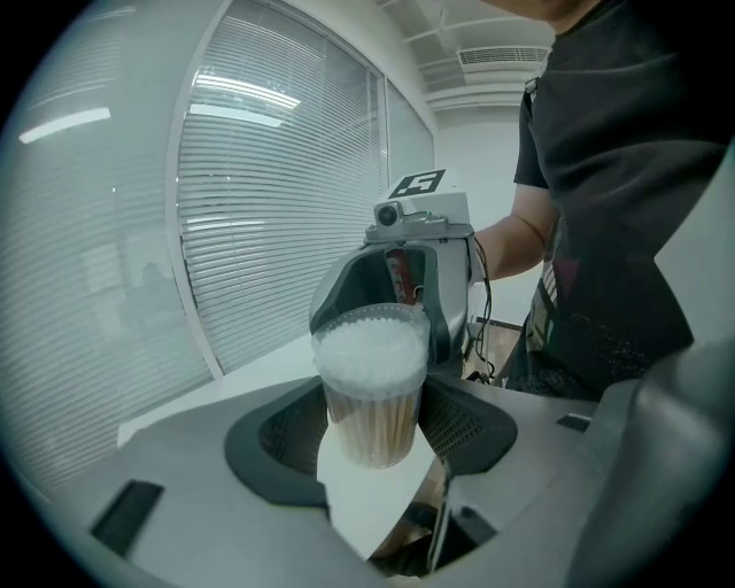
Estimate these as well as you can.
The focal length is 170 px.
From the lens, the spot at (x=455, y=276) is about 9.5 cm away.
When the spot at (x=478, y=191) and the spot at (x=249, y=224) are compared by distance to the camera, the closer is the spot at (x=249, y=224).
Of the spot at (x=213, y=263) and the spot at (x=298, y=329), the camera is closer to the spot at (x=213, y=263).
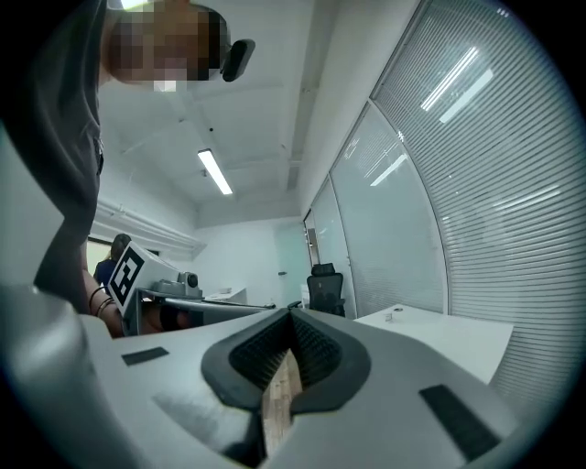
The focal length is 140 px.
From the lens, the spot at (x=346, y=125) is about 114.7 cm away.
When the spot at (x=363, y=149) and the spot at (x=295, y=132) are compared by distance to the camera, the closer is the spot at (x=363, y=149).
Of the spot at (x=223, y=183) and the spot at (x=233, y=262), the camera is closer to the spot at (x=223, y=183).
